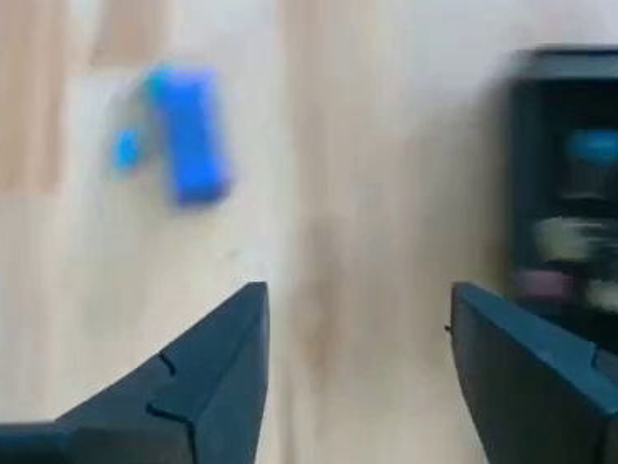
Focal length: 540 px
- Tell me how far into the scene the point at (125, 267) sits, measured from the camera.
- 21.8 centimetres
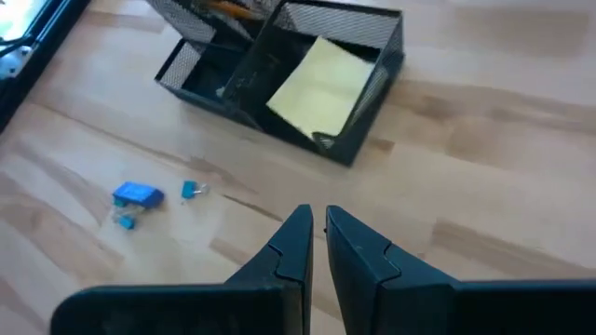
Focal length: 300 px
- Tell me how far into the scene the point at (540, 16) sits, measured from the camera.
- 22.5 centimetres
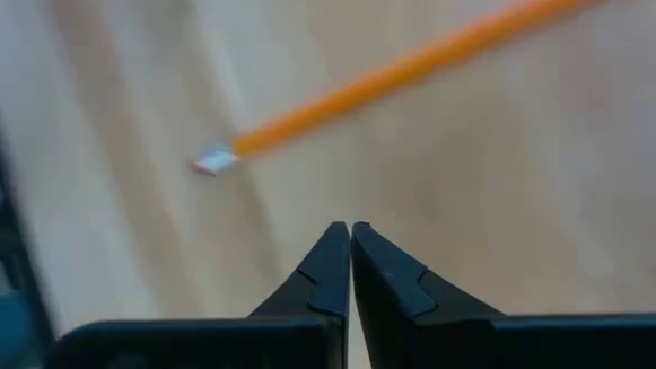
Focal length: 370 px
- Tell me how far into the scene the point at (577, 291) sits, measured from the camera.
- 10.4 centimetres
